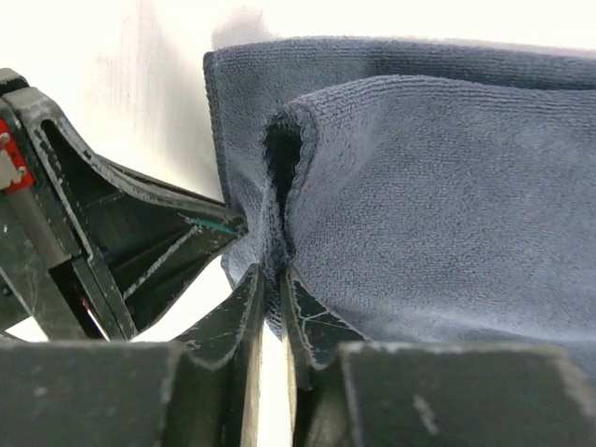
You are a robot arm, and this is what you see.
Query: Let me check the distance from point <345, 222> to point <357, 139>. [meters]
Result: 0.044 metres.
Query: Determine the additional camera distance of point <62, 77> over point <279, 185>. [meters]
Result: 0.051 metres.
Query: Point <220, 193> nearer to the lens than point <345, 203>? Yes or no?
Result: No.
